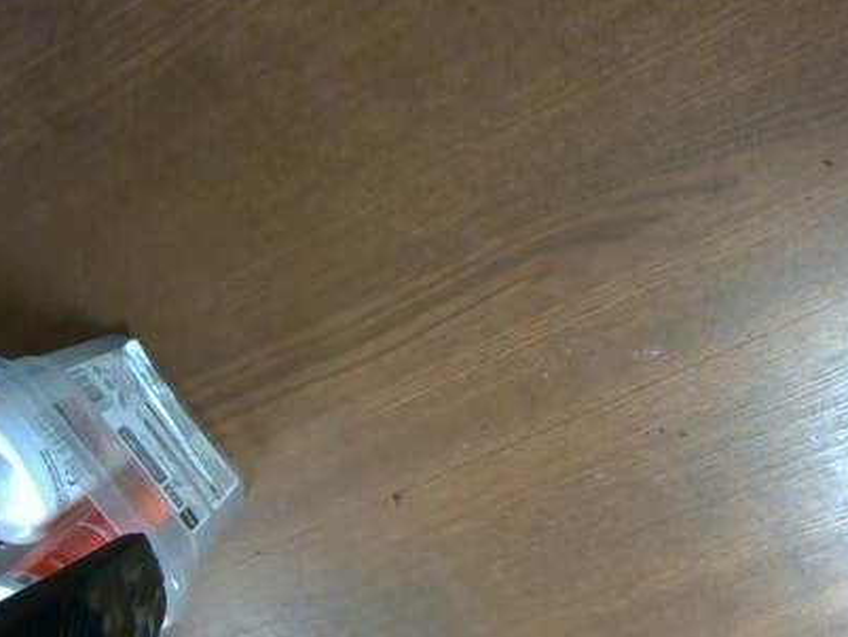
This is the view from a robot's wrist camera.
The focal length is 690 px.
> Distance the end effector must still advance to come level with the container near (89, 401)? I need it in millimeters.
179 millimeters
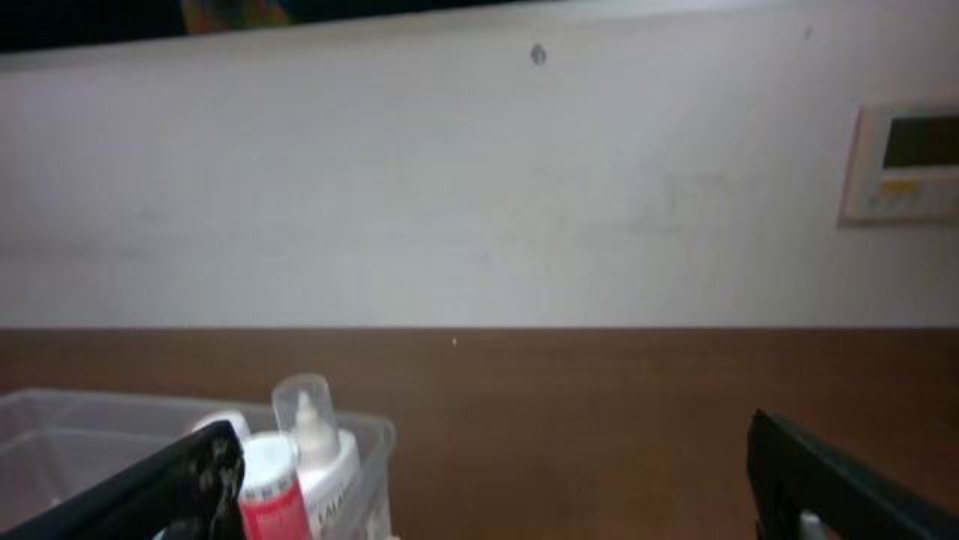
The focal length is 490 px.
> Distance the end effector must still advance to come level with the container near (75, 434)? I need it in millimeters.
209 millimeters
